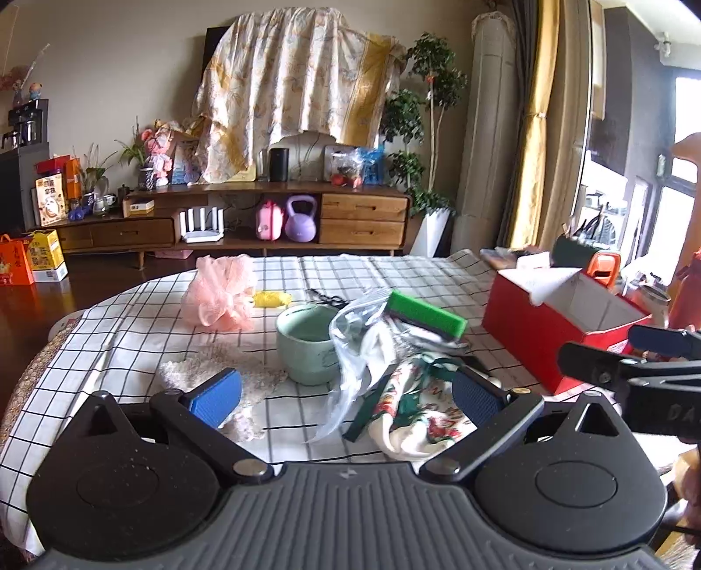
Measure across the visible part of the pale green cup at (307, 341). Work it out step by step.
Actual span ≈ 10.5 cm
Opposite edges: (306, 304), (309, 385)
Apparent span = √((309 - 306)² + (385 - 304)²) = 81 px
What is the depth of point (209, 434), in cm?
7.0
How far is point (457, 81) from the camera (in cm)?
159.9
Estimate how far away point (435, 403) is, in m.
0.379
